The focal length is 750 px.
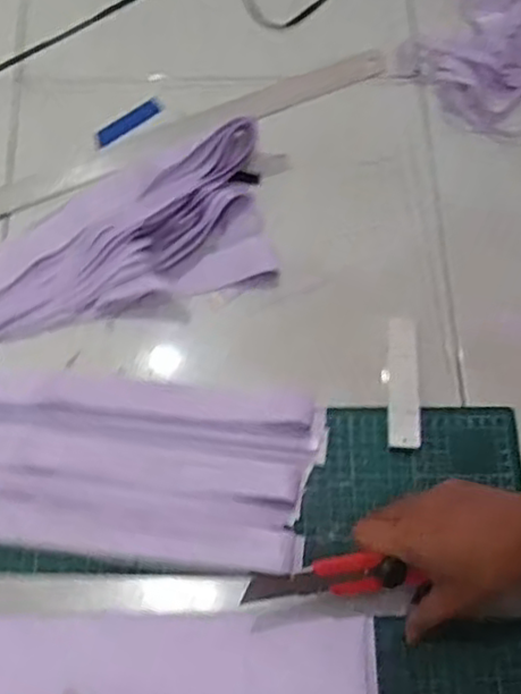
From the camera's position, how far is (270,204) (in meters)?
0.687

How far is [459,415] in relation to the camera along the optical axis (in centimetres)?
63.5

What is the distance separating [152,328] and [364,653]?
1.042 feet

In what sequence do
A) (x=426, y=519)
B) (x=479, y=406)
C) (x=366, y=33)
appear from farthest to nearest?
(x=366, y=33)
(x=479, y=406)
(x=426, y=519)

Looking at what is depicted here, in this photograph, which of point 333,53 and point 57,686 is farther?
point 333,53

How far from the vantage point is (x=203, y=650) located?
1.822 ft

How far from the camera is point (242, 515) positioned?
0.587 metres

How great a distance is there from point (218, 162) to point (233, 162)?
0.014 meters

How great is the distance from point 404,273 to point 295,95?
0.214 meters

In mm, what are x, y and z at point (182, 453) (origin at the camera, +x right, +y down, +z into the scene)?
(-64, 86, 606)

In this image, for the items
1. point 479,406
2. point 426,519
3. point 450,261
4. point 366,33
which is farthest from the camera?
point 366,33

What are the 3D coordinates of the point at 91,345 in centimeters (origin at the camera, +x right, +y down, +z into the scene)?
(-14.7, -0.1, 65.0)

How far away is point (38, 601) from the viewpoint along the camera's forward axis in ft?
1.845

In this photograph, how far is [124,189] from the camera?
2.274 ft

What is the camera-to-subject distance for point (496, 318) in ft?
2.243

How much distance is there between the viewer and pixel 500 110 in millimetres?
747

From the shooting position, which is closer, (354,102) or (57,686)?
(57,686)

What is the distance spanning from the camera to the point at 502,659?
56.6 cm

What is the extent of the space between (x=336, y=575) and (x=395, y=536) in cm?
5.1

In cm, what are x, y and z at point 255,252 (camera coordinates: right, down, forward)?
(-0.4, -8.4, 67.4)

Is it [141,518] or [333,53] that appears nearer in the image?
[141,518]

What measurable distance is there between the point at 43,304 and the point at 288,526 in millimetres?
284

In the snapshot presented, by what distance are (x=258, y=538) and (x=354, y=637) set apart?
104 mm
